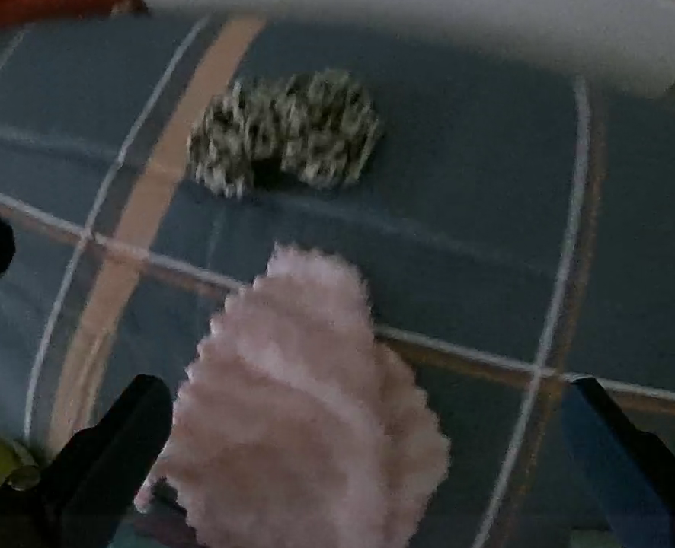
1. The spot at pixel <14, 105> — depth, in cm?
27.4cm.
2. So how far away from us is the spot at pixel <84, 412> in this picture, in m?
0.209m.
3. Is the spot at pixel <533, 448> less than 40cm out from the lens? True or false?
True.
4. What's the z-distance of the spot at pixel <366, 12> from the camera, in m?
0.260m.
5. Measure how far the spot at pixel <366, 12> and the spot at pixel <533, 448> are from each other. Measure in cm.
26.0cm.
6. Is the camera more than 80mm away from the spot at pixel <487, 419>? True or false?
True.
